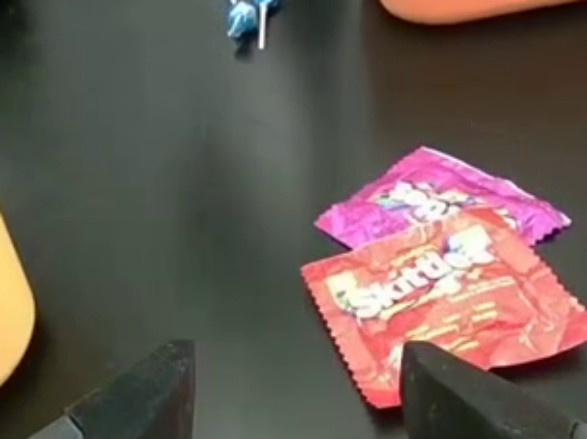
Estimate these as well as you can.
camera depth of the point at 163,356 (mm):
93
the magenta packet at 440,198 z distance from camera (mm):
285
distance camera to the shiny red packet at 454,310 (mm):
229
the point at 221,72 camera range (mm):
410
viewer distance to the point at 522,128 (mm):
323
the point at 206,64 distance from viewpoint (mm):
419
lens-to-point at 564,281 distance (mm):
247
measured depth of the point at 351,165 (mm):
318
